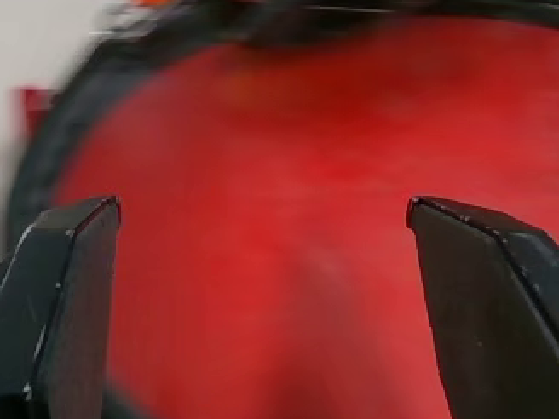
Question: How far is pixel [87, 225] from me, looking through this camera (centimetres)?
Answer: The depth is 8.1 centimetres.

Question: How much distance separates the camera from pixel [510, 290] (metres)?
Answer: Pixel [510, 290] sits about 0.076 metres away.

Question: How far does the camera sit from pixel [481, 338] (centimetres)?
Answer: Estimated at 8.3 centimetres.

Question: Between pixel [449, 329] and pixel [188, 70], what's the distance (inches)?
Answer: roughly 4.9 inches

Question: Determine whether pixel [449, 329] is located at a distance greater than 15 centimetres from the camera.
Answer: Nope

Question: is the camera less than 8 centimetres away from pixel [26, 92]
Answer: Nope

